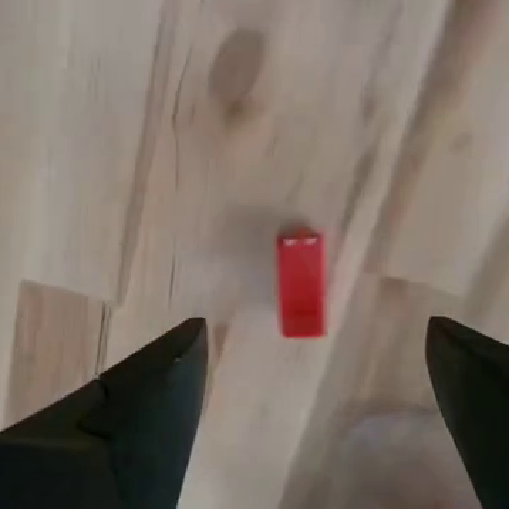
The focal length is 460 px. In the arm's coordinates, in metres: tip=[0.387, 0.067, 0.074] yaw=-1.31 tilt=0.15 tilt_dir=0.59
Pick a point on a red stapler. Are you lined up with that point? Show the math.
Red stapler: at (300, 283)
Where the gripper would land: (318, 275)
Error right in the image: about -0.007 m
Error up in the image: about -0.002 m
Image right, in the arm's axes = (cos(yaw), sin(yaw)) = (cos(-1.31), sin(-1.31)) = (0.258, -0.966)
Image up, in the arm's axes = (-sin(yaw), cos(yaw)) = (0.966, 0.258)
Move = error right * image right + error up * image up = -0.007 * (0.258, -0.966) + (-0.002) * (0.966, 0.258) = (-0.004, 0.006) m
Goal = tip + move = (0.387, 0.067) + (-0.004, 0.006) = (0.383, 0.073) m
Distance to move = sqrt((-0.004)^2 + 0.006^2) = 0.007 m
Lined up (within 0.02 m)? 0.007 < 0.02, so yes
